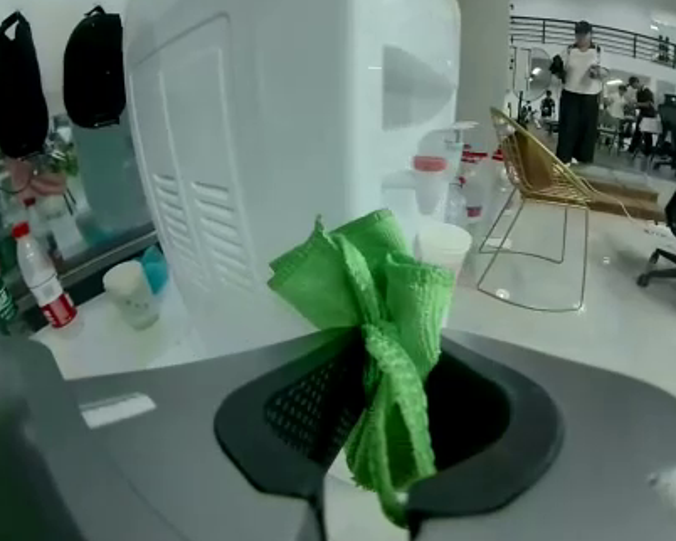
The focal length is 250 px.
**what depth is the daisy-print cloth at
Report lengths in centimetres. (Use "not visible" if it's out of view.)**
not visible

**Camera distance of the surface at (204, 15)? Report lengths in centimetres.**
9.0 centimetres

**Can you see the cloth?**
yes

